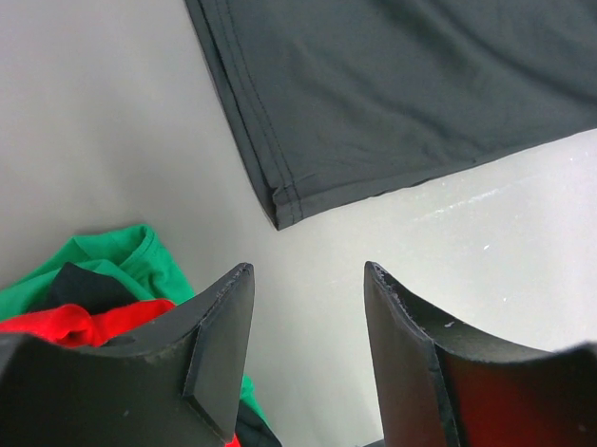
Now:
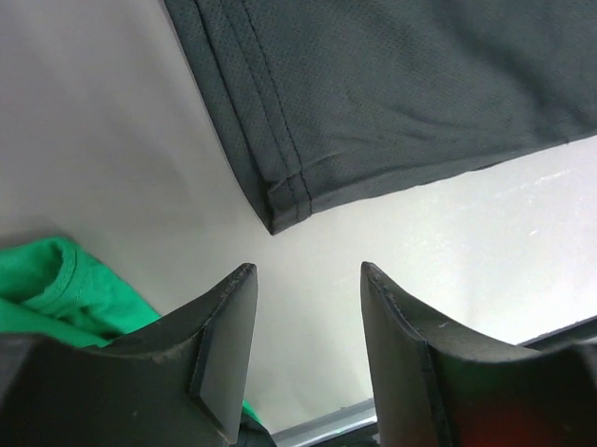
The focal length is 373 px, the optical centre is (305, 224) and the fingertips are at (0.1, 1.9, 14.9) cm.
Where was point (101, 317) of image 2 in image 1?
[160, 288]
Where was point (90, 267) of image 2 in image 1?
[159, 247]
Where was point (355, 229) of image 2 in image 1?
[336, 233]
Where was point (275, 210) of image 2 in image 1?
[278, 208]
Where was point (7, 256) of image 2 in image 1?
[116, 232]
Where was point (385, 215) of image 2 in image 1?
[356, 224]
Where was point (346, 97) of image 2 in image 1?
[317, 137]
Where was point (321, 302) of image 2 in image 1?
[320, 302]
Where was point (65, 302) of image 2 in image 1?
[142, 264]
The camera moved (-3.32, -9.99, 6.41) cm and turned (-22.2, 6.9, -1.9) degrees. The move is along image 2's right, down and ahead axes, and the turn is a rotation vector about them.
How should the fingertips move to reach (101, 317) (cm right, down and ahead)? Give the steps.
Same point in image 1: (160, 288)
Lens distortion: small
Corrected for the turn = (160, 288) rotated by (22.2, -6.9, 1.9) degrees = (103, 135)
Disparity in y = 135 - 317 = -182 px
Pixels from centre = 135 - 224 = -89 px
Depth = (focal length × move down - pixels from centre × move ahead) / disparity = (373 × (-9.99) - (-89) × 6.41) / (-182) = (-3726.27 - (-570.49)) / (-182) = -3155.78 / (-182) = 17.3 cm
Right of the camera = (x - centre x) × depth / focal length = (101 - 305) × 17.3 / 373 = -9.5 cm
Down from the camera = (y - centre y) × depth / focal length = (317 - 224) × 17.3 / 373 = 4.3 cm
From the fingertips = (right, down, depth) - fingertips = (-9.5, 4.3, 17.3) - (0.1, 1.9, 14.9) = (-9.6, 2.4, 2.4) cm
Is that point where the fingertips would close? no
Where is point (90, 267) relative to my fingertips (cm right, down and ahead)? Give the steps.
Same point in image 1: (159, 247)
Lens distortion: small
Corrected for the turn = (159, 247) rotated by (22.2, -6.9, 1.9) degrees = (95, 88)
Disparity in y = 88 - 267 = -179 px
Pixels from centre = 88 - 224 = -136 px
Depth = (focal length × move down - pixels from centre × move ahead) / disparity = (373 × (-9.99) - (-136) × 6.41) / (-179) = (-3726.27 - (-871.76)) / (-179) = -2854.51 / (-179) = 15.9 cm
Right of the camera = (x - centre x) × depth / focal length = (90 - 305) × 15.9 / 373 = -9.2 cm
Down from the camera = (y - centre y) × depth / focal length = (267 - 224) × 15.9 / 373 = 1.8 cm
From the fingertips = (right, down, depth) - fingertips = (-9.2, 1.8, 15.9) - (0.1, 1.9, 14.9) = (-9.3, -0.1, 1.0) cm
Is that point where the fingertips would close? no
